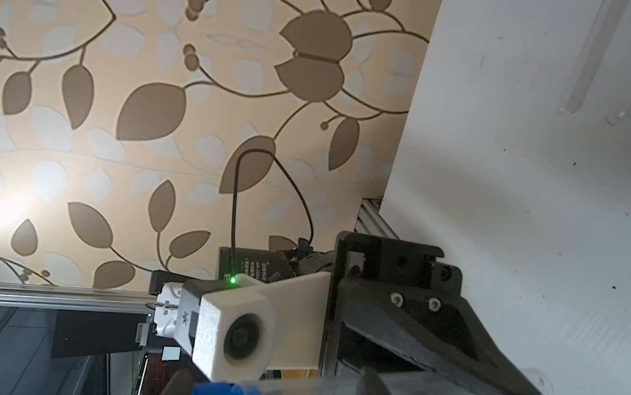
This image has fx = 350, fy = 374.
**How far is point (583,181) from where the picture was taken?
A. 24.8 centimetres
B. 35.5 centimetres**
B

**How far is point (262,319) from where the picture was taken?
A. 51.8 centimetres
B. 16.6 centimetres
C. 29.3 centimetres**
B

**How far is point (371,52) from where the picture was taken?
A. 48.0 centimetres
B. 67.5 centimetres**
B

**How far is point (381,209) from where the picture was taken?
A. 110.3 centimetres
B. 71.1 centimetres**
B

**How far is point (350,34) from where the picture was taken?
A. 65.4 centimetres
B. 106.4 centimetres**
A

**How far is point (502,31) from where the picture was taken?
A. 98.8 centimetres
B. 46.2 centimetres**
B

